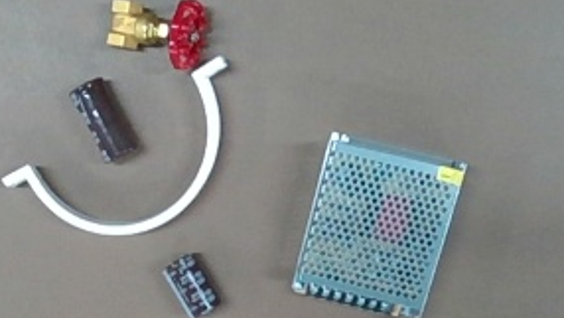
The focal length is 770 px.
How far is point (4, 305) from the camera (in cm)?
65.1
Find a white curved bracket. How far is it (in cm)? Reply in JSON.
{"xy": [26, 176], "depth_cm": 60.5}
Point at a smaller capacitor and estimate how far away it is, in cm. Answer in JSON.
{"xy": [95, 103], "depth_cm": 58.6}
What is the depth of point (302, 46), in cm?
58.7
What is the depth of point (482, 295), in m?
0.615
